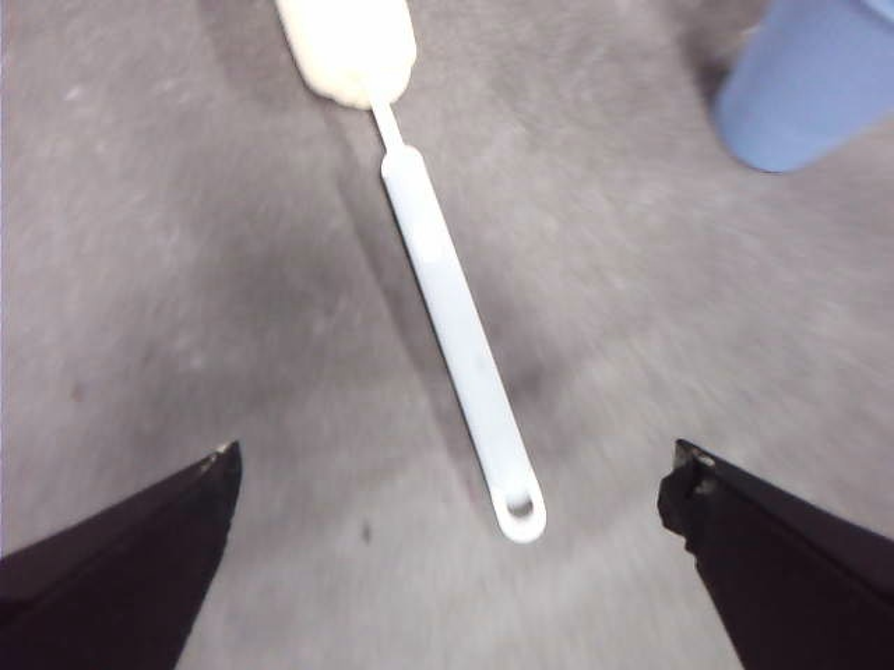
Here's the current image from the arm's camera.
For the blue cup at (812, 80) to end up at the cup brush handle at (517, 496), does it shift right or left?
left
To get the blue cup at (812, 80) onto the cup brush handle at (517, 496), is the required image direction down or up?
down
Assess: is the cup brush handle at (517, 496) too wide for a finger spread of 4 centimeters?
No.
